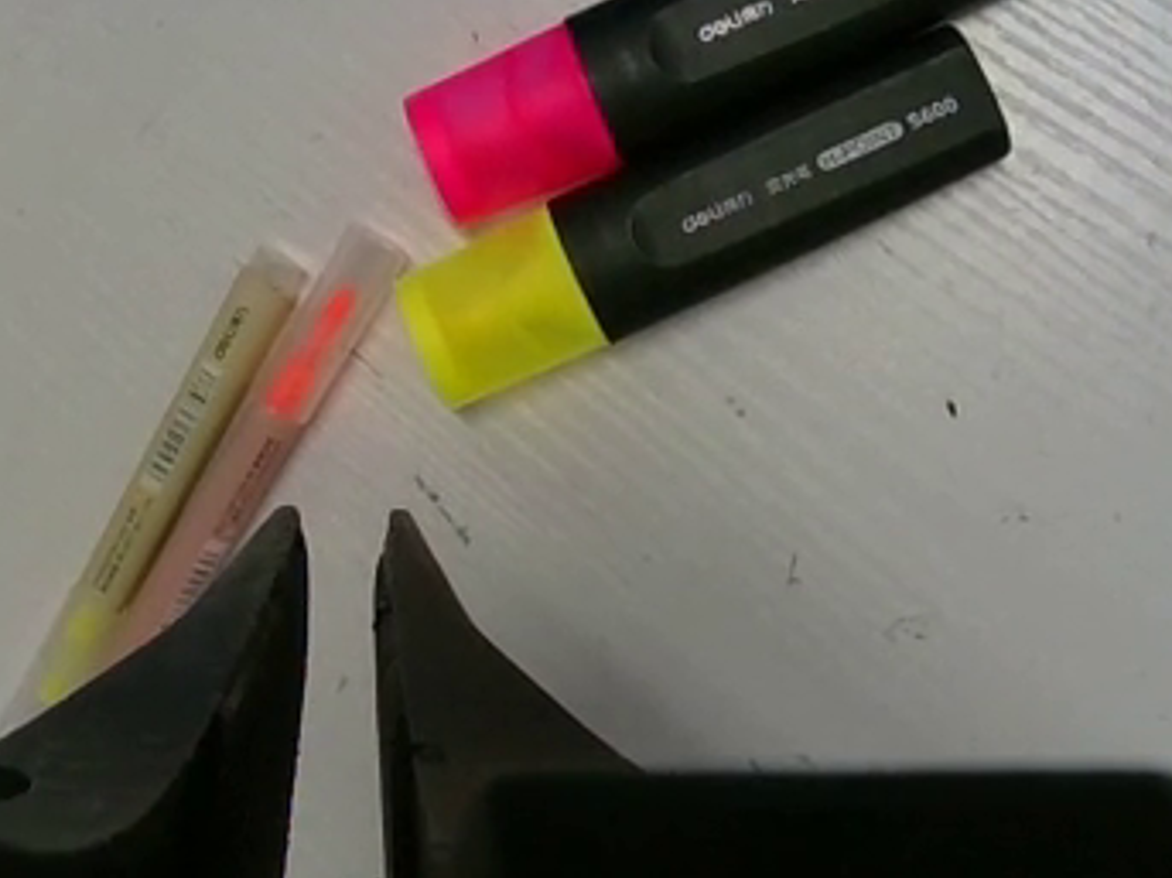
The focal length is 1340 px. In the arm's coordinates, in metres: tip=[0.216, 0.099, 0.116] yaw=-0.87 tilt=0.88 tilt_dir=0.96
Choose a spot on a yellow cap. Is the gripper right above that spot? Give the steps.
Yellow cap: at (500, 312)
Spot straight below the gripper: (531, 458)
Offset right in the image ≈ -0.002 m
Offset up in the image ≈ 0.027 m
Image right, in the arm's axes = (cos(yaw), sin(yaw)) = (cos(-0.87), sin(-0.87)) = (0.645, -0.764)
Image up, in the arm's axes = (-sin(yaw), cos(yaw)) = (0.764, 0.645)
Move = offset right × image right + offset up × image up = -0.002 × (0.645, -0.764) + 0.027 × (0.764, 0.645) = (0.019, 0.019) m
Target = tip + move = (0.216, 0.099) + (0.019, 0.019) = (0.235, 0.118) m
Distance to move = √(0.019² + 0.019²) = 0.027 m
Lined up (within 0.02 m)? 0.027 ≥ 0.02, so no
